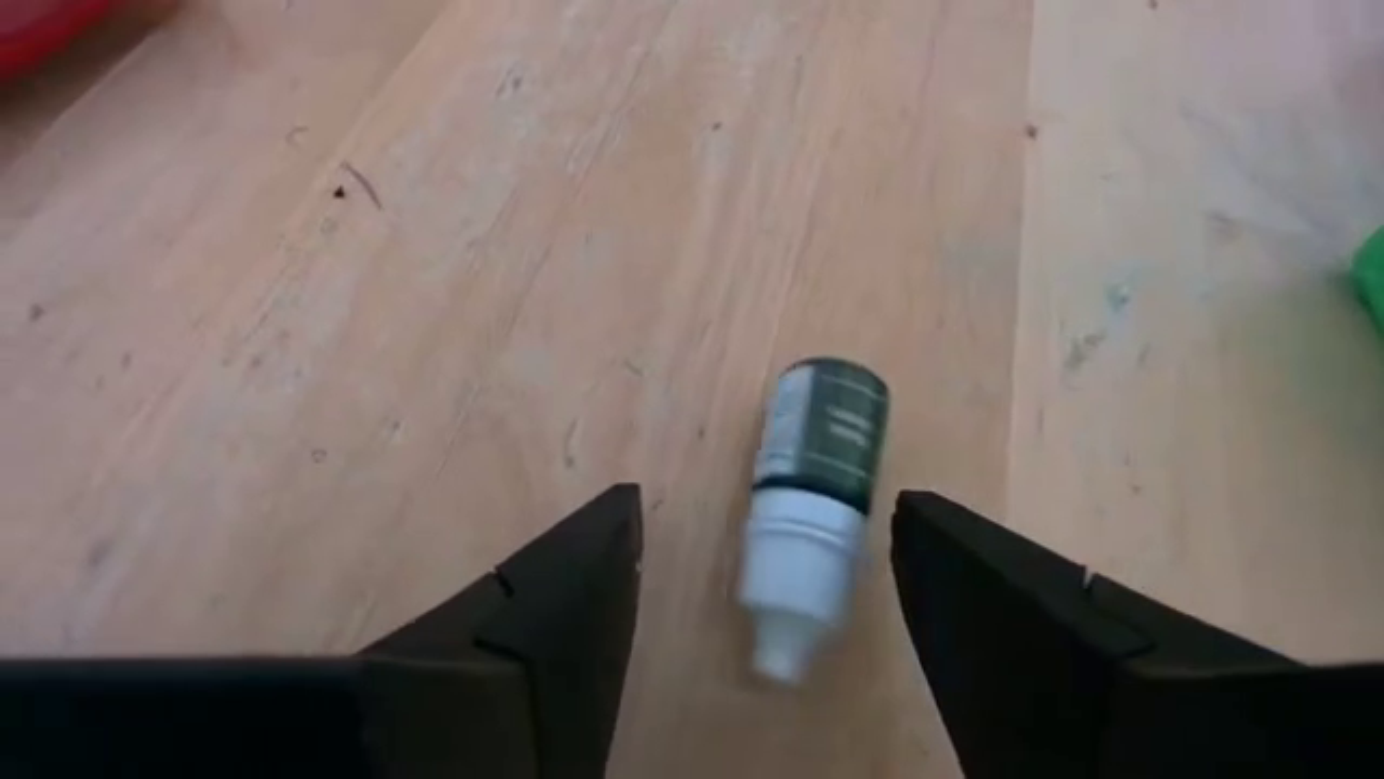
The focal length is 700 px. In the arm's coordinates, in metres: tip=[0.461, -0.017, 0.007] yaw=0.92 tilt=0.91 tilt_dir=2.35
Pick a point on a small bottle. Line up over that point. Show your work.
Small bottle: pixel (807, 513)
Where the gripper would land: (763, 513)
Offset right in the picture ≈ 0.004 m
Offset up in the picture ≈ -0.005 m
Picture right, in the arm's axes = (cos(yaw), sin(yaw)) = (cos(0.92), sin(0.92)) = (0.606, 0.796)
Picture up, in the arm's axes = (-sin(yaw), cos(yaw)) = (-0.796, 0.606)
Move = offset right × picture right + offset up × picture up = 0.004 × (0.606, 0.796) + (-0.005) × (-0.796, 0.606) = (0.006, 0.000) m
Goal = tip + move = (0.461, -0.017) + (0.006, 0.000) = (0.467, -0.017) m
Length of the move = √(0.006² + 0.000²) = 0.006 m
Lined up before the move (within 0.02 m)? 0.006 < 0.02, so yes
